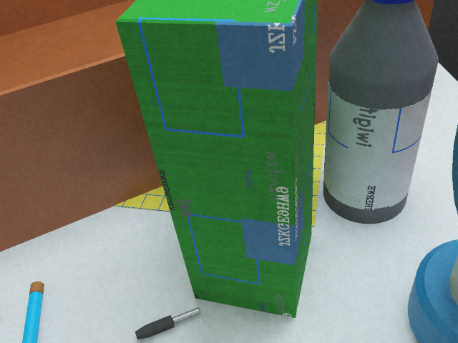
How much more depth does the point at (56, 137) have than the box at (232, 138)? I'd say 11.7 cm.
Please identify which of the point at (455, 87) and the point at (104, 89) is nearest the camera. The point at (104, 89), I think.
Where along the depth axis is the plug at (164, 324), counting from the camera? I'd estimate 27.9 cm.
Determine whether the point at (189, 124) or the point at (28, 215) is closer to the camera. The point at (189, 124).
